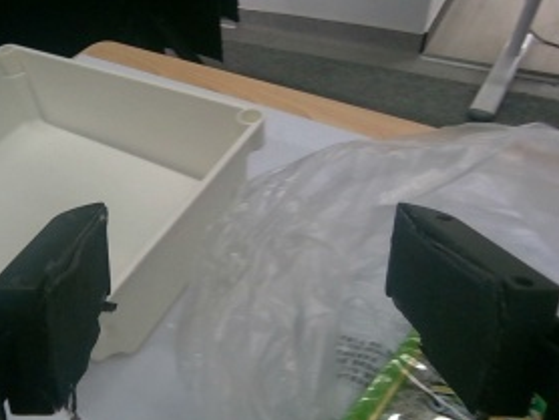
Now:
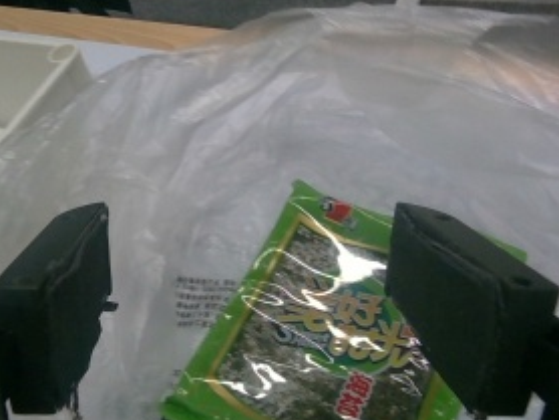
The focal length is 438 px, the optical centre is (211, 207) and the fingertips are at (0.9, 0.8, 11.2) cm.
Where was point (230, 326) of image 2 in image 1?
[387, 387]
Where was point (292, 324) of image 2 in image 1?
[444, 396]
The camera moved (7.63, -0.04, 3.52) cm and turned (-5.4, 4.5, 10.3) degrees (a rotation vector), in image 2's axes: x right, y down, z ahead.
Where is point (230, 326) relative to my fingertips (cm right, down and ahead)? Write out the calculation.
In image 1: (387, 387)
Lens distortion: small
Without the rotation = (387, 387) rotated by (5.4, -4.5, -10.3) degrees = (368, 307)
Disparity in x = 368 - 230 = 138 px
Pixels from centre = 368 - 211 = 157 px
Depth = (focal length * move right - pixels from centre * move ahead) / disparity = (438 * 7.63 - 157 * 3.52) / 138 = (3341.94 - 552.64) / 138 = 2789.3 / 138 = 20.2 cm
Right of the camera = (x - centre x) * depth / focal length = (230 - 211) * 20.2 / 438 = 0.9 cm
Down from the camera = (y - centre y) * depth / focal length = (326 - 207) * 20.2 / 438 = 5.5 cm
Offset = (right, down, depth) - fingertips = (0.9, 5.5, 20.2) - (0.9, 0.8, 11.2) = (0.0, 4.7, 9.0) cm
Between the fingers? no
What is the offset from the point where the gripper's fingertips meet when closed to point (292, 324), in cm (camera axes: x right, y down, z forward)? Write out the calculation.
In image 1: (444, 396)
Lens distortion: small
Without the rotation = (444, 396) rotated by (5.4, -4.5, -10.3) degrees = (420, 305)
Disparity in x = 420 - 292 = 128 px
Pixels from centre = 420 - 211 = 209 px
Depth = (focal length * move right - pixels from centre * move ahead) / disparity = (438 * 7.63 - 209 * 3.52) / 128 = (3341.94 - 735.68) / 128 = 2606.26 / 128 = 20.4 cm
Right of the camera = (x - centre x) * depth / focal length = (292 - 211) * 20.4 / 438 = 3.8 cm
Down from the camera = (y - centre y) * depth / focal length = (324 - 207) * 20.4 / 438 = 5.4 cm
Offset = (right, down, depth) - fingertips = (3.8, 5.4, 20.4) - (0.9, 0.8, 11.2) = (2.9, 4.6, 9.2) cm
Between the fingers? no
